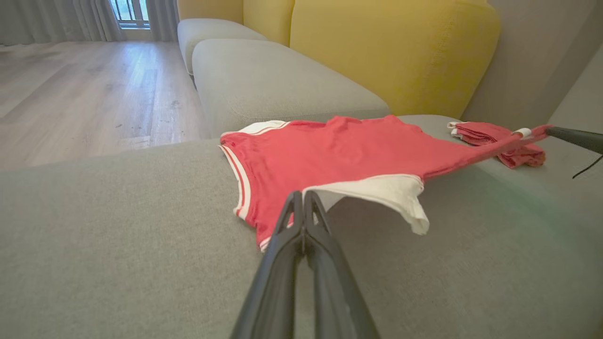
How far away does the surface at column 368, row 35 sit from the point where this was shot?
Approximately 86.8 centimetres.
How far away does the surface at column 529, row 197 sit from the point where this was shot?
Approximately 36.2 centimetres.
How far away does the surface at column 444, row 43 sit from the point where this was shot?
Approximately 65.4 centimetres.
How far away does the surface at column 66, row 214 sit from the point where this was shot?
Approximately 24.2 centimetres.
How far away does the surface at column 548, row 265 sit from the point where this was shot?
Approximately 26.9 centimetres.
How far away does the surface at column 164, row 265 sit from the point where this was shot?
Approximately 20.7 centimetres.
